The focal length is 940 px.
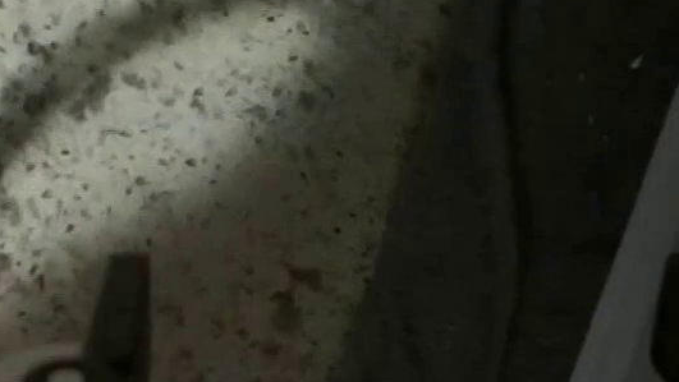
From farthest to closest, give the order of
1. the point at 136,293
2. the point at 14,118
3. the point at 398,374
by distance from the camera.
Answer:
1. the point at 398,374
2. the point at 14,118
3. the point at 136,293

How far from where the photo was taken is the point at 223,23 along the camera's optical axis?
0.287 meters

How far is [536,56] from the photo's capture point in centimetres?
30.6

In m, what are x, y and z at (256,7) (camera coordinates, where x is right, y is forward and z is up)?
(-0.026, 0.290, 0.057)

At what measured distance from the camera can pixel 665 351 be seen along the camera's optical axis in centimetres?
16.6

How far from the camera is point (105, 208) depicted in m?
0.281

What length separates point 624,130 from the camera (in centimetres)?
32.6

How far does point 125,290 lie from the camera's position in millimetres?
138

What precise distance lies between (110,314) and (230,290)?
168mm

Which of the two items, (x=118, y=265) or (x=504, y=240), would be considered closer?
(x=118, y=265)

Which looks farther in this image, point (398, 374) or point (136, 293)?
point (398, 374)

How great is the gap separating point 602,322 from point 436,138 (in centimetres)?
7.4

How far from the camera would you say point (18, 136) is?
0.269 metres

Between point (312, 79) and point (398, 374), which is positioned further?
point (398, 374)

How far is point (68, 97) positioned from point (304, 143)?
3.00 inches

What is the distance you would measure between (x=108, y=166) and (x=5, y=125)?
0.033 m

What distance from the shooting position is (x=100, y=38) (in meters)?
0.274

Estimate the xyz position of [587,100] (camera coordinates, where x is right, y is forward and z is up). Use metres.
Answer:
(0.080, 0.318, 0.030)

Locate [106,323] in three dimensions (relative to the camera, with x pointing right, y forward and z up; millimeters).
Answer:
(-33, 129, -19)

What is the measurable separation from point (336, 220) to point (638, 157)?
0.342ft

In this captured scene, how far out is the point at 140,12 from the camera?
27.7 centimetres

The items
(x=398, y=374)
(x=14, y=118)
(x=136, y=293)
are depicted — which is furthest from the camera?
(x=398, y=374)

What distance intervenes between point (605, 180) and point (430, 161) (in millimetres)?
62
